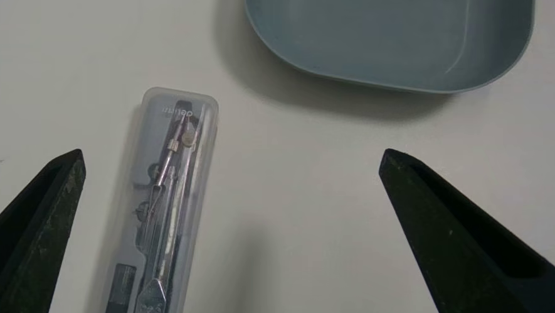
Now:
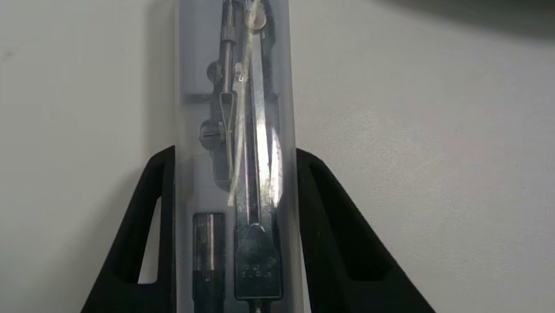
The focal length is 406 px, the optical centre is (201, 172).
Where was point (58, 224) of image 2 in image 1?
hidden
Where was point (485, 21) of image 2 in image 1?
[349, 107]
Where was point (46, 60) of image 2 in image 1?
[28, 160]
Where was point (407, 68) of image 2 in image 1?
[290, 149]
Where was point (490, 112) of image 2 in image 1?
[353, 178]
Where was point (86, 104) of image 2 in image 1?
hidden
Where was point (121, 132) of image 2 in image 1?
[82, 210]
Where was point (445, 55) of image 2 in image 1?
[319, 136]
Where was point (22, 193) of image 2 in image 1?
hidden
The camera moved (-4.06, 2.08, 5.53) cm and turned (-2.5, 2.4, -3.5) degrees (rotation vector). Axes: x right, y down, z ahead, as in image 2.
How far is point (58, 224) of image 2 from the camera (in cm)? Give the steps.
In image 1: hidden, so can't triangulate
Estimated depth: about 14.0 cm
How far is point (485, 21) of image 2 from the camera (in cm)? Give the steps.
In image 1: (349, 107)
Lens distortion: small
With the camera's turn undone = (349, 107) rotated by (2.5, -2.4, 3.5) degrees = (335, 98)
Shift in x = 335 - 485 = -150 px
Pixels from centre = 335 - 201 = 134 px
Depth = (focal length * move right - pixels from centre * move ahead) / shift = (406 * (-4.06) - 134 * 5.53) / (-150) = (-1648.36 - 741.02) / (-150) = -2389.38 / (-150) = 15.9 cm
